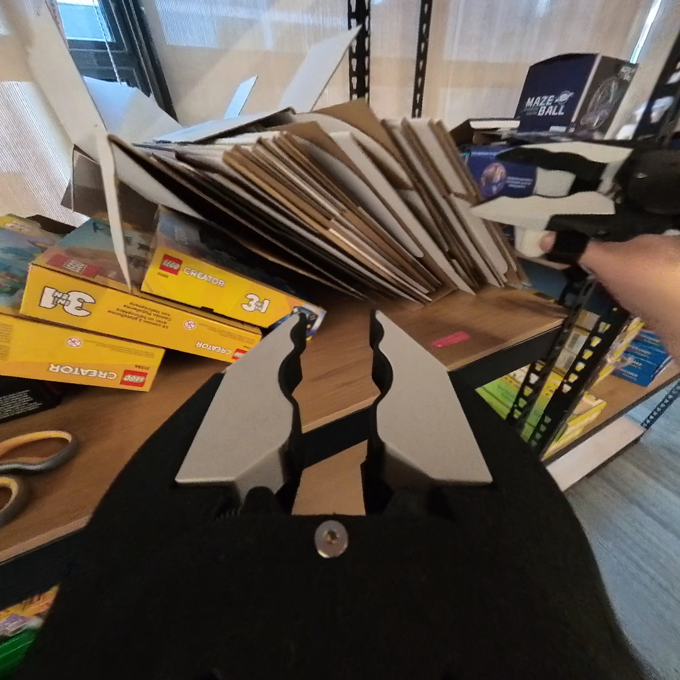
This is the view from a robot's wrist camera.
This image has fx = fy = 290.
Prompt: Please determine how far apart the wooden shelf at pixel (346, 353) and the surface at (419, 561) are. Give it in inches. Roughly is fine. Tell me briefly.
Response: ~12 inches

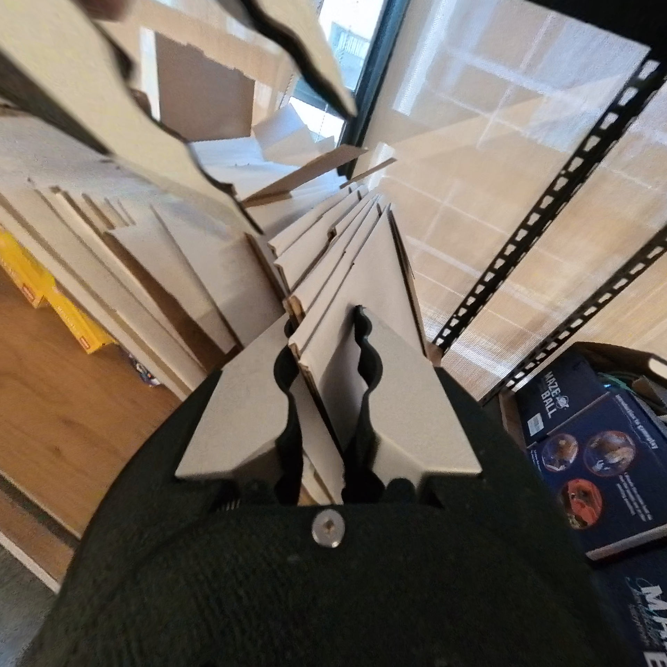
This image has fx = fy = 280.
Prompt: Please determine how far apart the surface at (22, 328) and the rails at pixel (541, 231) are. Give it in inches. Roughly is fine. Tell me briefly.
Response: ~30 inches

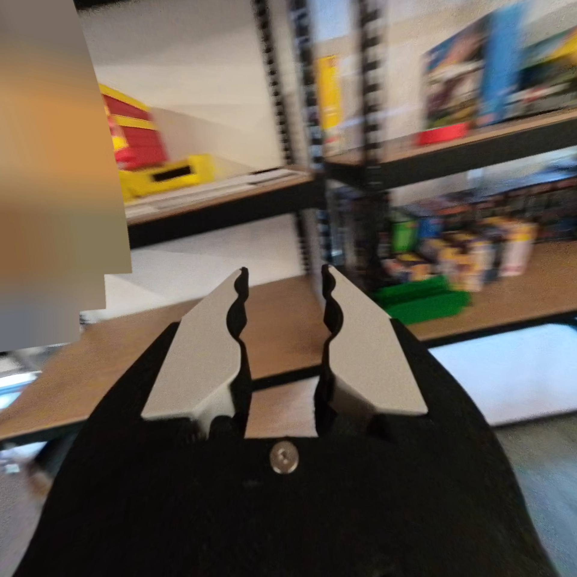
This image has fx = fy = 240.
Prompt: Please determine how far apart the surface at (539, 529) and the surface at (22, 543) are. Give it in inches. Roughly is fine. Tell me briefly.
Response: ~76 inches

